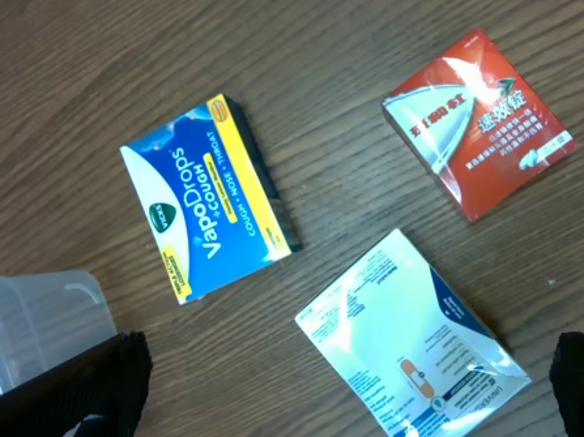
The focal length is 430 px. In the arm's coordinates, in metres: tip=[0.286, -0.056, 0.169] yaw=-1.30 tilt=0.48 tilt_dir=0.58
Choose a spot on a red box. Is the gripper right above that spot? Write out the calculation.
Red box: at (481, 129)
Spot straight below the gripper: (386, 270)
Error right in the image ≈ 0.052 m
Error up in the image ≈ 0.079 m
Image right, in the arm's axes = (cos(yaw), sin(yaw)) = (cos(-1.30), sin(-1.30)) = (0.267, -0.964)
Image up, in the arm's axes = (-sin(yaw), cos(yaw)) = (0.964, 0.267)
Move = error right × image right + error up × image up = 0.052 × (0.267, -0.964) + 0.079 × (0.964, 0.267) = (0.090, -0.029) m
Goal = tip + move = (0.286, -0.056) + (0.090, -0.029) = (0.376, -0.085) m
Length of the move = √(0.090² + (-0.029)²) = 0.095 m
Lined up (within 0.02 m)? 0.095 ≥ 0.02, so no
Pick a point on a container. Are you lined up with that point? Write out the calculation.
Container: at (13, 324)
Spot straight below the gripper: (386, 270)
Error right in the image ≈ -0.198 m
Error up in the image ≈ -0.029 m
Image right, in the arm's axes = (cos(yaw), sin(yaw)) = (cos(-1.30), sin(-1.30)) = (0.267, -0.964)
Image up, in the arm's axes = (-sin(yaw), cos(yaw)) = (0.964, 0.267)
Move = error right × image right + error up × image up = -0.198 × (0.267, -0.964) + (-0.029) × (0.964, 0.267) = (-0.081, 0.183) m
Goal = tip + move = (0.286, -0.056) + (-0.081, 0.183) = (0.205, 0.127) m
Length of the move = √((-0.081)² + 0.183²) = 0.200 m
Lined up (within 0.02 m)? 0.200 ≥ 0.02, so no
